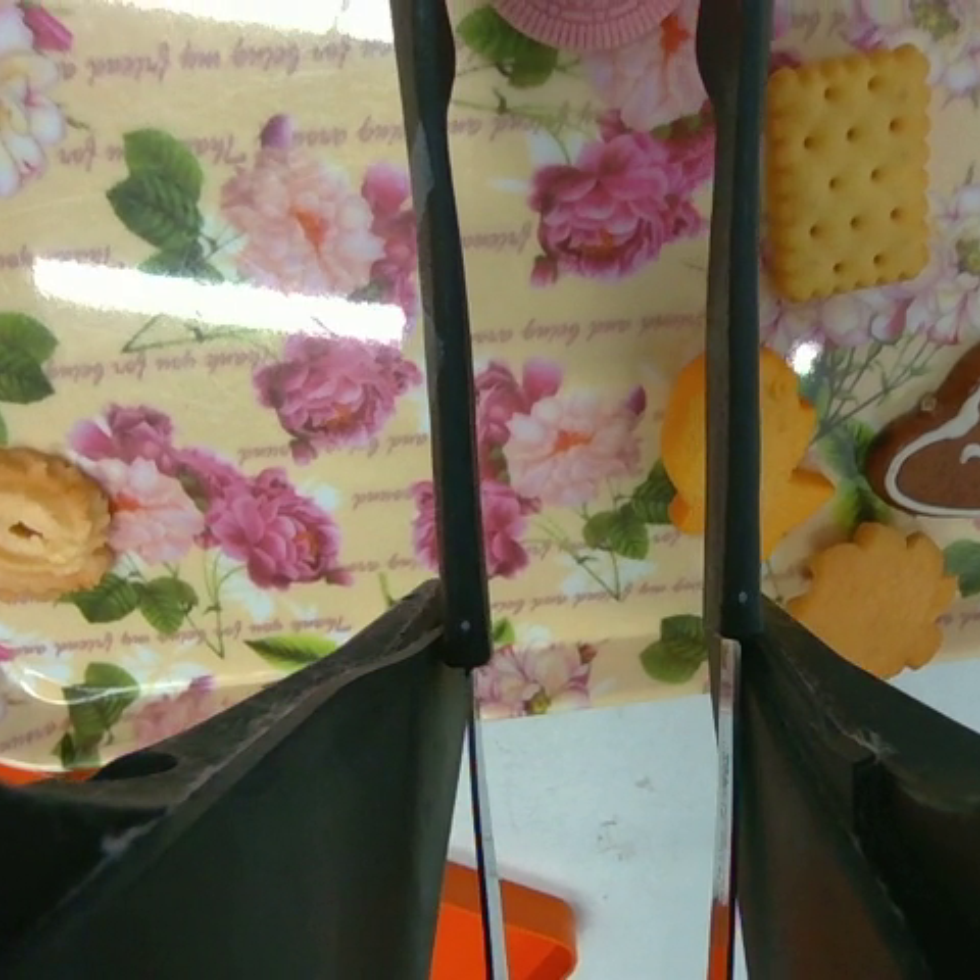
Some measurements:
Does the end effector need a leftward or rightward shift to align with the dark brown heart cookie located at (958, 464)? My answer: right.
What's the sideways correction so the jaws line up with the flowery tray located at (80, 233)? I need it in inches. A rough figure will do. Should be 4 in left.
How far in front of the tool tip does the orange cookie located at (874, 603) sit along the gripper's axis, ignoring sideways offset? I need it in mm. About 42 mm, forward only.
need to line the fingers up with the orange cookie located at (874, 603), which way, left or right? It's right for the orange cookie located at (874, 603).
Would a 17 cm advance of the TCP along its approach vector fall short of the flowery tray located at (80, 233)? No.
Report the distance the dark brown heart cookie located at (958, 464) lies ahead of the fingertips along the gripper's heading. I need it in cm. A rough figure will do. Roughly 6 cm.
